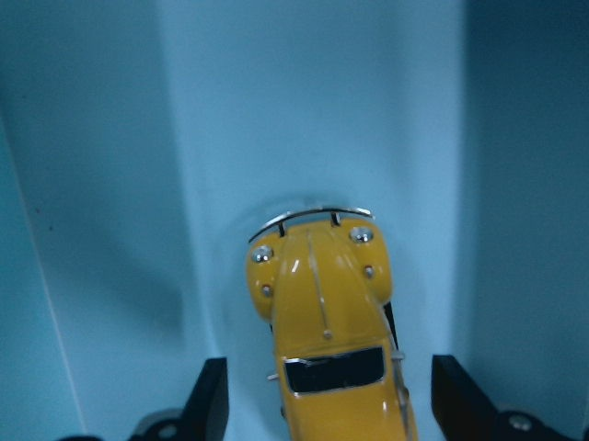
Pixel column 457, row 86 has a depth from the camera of 5 in.
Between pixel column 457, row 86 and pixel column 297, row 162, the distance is 2 in.
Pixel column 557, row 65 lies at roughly 5 in from the camera.
